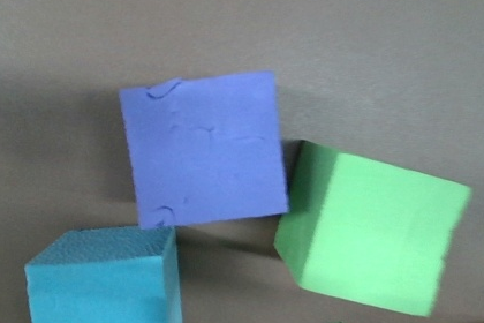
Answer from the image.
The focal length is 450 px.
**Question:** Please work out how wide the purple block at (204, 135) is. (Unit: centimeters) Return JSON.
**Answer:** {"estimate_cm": 6.1}

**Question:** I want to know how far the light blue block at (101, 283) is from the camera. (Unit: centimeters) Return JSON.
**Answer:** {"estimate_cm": 18.8}

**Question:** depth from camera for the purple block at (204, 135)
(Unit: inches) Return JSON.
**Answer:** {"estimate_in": 7.1}

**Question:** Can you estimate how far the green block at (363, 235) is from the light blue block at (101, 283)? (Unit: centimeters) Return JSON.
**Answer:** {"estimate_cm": 11.1}

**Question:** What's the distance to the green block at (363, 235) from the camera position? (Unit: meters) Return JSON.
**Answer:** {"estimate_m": 0.185}

